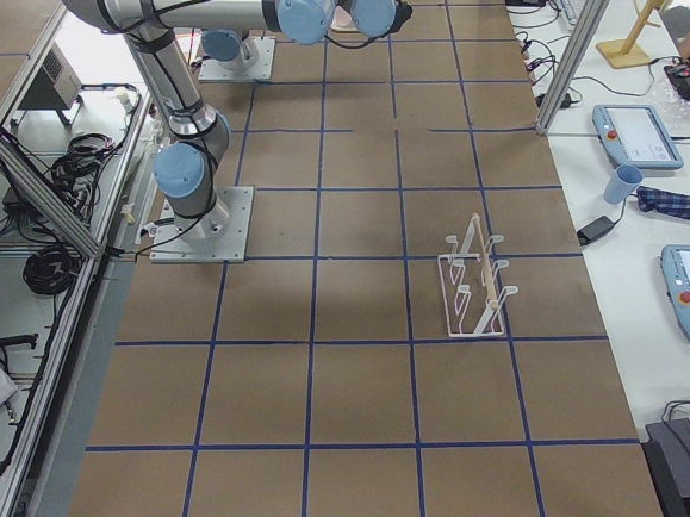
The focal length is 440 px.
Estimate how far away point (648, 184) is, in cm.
138.4
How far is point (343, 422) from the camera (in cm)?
96.9
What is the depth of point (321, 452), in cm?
93.7
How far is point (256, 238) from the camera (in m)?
1.214
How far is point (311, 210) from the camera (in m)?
1.261
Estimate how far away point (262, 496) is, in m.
0.897
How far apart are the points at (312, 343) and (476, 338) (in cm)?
39.3
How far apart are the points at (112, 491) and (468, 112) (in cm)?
142.8
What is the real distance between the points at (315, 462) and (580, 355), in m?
0.660
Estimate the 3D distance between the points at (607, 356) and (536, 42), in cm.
133.7
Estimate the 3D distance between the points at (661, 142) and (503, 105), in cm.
53.0
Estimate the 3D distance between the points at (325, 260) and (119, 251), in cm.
145.5
